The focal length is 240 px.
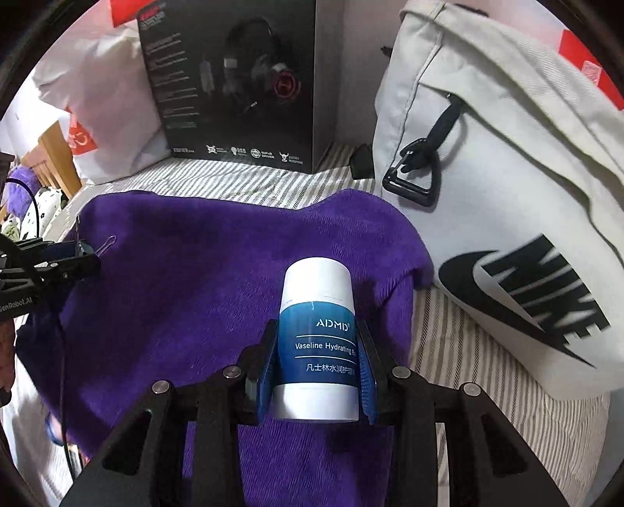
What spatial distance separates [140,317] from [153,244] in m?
0.070

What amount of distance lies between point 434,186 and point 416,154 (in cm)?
2.0

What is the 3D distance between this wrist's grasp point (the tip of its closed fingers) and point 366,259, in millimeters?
54

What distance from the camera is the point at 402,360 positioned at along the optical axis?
109 millimetres

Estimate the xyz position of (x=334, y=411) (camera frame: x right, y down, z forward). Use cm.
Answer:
(0.6, 5.3, 7.5)

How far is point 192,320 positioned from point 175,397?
0.310 ft

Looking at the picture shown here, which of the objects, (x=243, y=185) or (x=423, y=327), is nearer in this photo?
(x=423, y=327)

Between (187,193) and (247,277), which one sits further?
(187,193)

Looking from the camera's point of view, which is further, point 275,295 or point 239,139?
point 239,139

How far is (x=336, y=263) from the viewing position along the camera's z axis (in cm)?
11.5

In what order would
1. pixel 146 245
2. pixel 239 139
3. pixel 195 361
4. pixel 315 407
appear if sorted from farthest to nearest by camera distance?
pixel 239 139 → pixel 146 245 → pixel 195 361 → pixel 315 407

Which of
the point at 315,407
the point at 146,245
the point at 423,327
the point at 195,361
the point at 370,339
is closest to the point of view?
the point at 315,407

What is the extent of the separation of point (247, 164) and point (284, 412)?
10.14 inches

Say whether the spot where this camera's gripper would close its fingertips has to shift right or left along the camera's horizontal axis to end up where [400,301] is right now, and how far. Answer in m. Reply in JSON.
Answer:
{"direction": "right", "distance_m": 0.045}

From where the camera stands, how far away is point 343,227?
0.152 metres

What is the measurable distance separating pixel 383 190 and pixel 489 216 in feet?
0.243

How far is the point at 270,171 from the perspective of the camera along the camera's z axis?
0.812 ft

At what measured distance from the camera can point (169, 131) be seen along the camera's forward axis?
233 millimetres

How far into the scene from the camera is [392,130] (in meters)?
0.128

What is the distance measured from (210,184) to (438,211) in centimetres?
22.6

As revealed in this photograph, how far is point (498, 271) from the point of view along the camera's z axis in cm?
10.7

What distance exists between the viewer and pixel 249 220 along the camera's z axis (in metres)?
0.163

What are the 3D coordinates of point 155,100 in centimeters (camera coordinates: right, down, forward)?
(-19.9, -20.3, 19.1)

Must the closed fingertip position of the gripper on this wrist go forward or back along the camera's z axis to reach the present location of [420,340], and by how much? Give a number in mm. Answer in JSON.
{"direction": "forward", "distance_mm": 19}

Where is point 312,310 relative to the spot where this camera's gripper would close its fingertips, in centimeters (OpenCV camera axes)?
(-0.3, -1.8, -3.3)

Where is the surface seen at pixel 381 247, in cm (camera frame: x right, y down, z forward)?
(3.9, -1.1, 14.4)

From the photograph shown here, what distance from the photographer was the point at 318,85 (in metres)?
0.168
